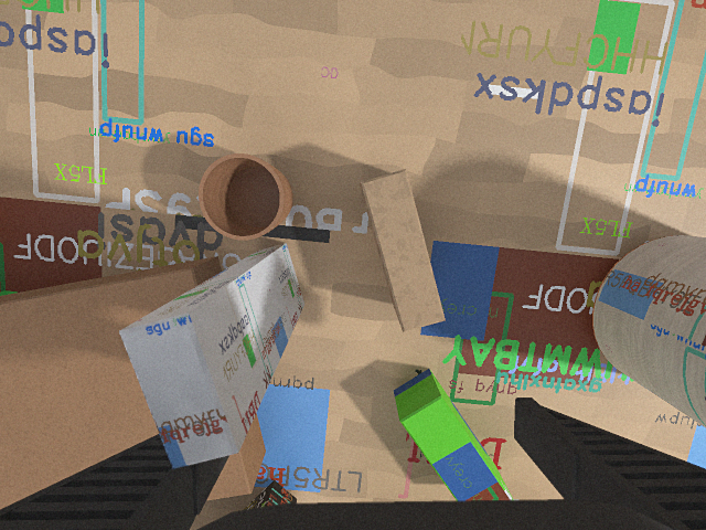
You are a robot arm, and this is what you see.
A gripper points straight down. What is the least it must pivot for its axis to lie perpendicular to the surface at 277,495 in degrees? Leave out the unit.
90
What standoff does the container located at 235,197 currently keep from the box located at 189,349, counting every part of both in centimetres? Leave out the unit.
0.7
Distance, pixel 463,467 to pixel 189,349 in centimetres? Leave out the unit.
15.0
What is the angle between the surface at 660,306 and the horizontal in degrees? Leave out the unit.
90
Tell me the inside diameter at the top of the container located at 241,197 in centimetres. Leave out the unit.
3.0
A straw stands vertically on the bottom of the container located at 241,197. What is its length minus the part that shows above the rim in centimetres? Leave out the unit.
2.8
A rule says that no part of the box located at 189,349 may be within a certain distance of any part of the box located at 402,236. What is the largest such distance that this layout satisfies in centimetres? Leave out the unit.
4.1
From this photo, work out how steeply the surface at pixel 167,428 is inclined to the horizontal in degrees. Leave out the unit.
0
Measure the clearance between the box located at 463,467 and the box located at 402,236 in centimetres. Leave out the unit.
3.7
